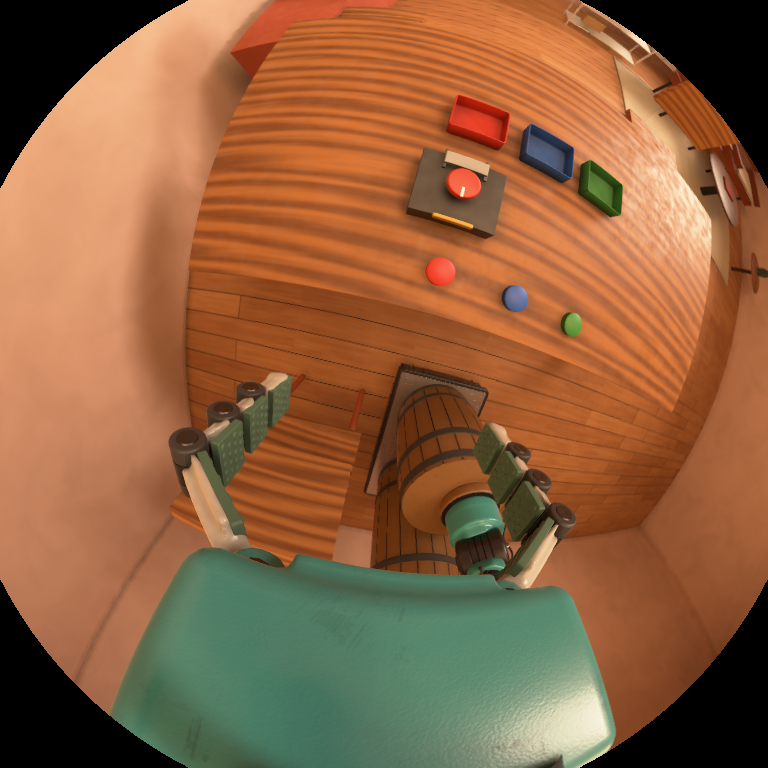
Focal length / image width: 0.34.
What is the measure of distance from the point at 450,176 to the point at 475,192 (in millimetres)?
55

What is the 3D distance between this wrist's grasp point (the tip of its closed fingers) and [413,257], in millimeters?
451

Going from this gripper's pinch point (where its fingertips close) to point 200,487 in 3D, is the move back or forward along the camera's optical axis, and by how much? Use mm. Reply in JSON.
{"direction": "back", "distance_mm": 89}

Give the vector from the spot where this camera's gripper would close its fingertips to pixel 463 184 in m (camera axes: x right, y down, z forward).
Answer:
(0.143, -0.384, 0.213)

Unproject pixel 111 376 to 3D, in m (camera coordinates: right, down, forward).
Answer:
(-1.317, -0.036, 0.756)

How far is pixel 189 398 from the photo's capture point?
1.482 m

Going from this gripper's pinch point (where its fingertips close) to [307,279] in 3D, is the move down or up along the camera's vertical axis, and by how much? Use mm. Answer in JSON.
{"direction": "up", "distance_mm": 246}

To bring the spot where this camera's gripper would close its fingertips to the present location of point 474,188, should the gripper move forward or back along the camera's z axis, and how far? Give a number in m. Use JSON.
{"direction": "forward", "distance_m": 0.214}

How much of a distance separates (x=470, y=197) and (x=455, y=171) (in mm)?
59

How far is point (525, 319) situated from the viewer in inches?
20.88

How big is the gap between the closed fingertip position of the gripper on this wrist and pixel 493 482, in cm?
7.0

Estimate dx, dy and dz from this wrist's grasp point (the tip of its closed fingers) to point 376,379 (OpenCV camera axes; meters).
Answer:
(-0.042, -0.043, 1.239)

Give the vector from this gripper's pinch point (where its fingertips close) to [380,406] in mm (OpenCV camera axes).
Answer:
(-22, 107, 1296)

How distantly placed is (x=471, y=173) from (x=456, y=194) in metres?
0.059

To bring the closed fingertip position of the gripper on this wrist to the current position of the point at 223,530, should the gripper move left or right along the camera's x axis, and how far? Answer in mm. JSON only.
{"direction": "left", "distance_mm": 43}

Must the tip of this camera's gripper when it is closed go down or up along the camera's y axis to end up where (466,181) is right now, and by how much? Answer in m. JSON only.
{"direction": "up", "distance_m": 0.391}

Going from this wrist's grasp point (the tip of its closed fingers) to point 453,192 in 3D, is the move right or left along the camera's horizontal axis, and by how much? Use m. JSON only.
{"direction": "right", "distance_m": 0.124}

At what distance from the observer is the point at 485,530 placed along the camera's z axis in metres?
0.573

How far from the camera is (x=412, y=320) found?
1266mm

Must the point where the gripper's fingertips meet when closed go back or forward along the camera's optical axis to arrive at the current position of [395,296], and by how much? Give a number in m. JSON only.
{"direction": "forward", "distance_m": 0.379}
